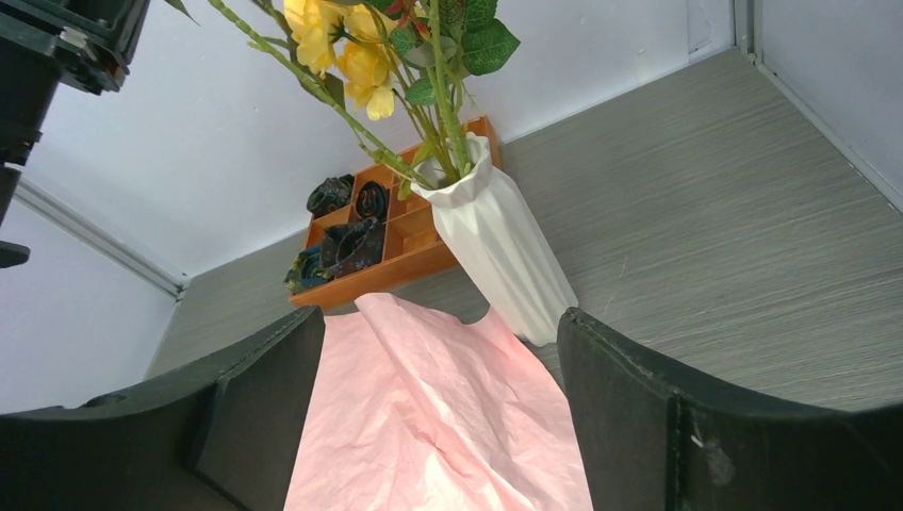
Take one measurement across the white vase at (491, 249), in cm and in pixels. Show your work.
Physical size: about 7.5 cm
Opposite edges: (463, 268), (536, 222)
Apparent size = sqrt((536 - 463)^2 + (268 - 222)^2) = 86 px
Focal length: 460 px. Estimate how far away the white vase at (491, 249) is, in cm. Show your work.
Distance = focal length * physical size / apparent size = 460 * 7.5 / 86 = 40.1 cm
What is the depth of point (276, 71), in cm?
69.9
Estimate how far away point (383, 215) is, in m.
0.714
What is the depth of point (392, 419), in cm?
53.1
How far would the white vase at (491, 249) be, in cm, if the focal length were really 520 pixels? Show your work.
Distance = focal length * physical size / apparent size = 520 * 7.5 / 86 = 45.3 cm
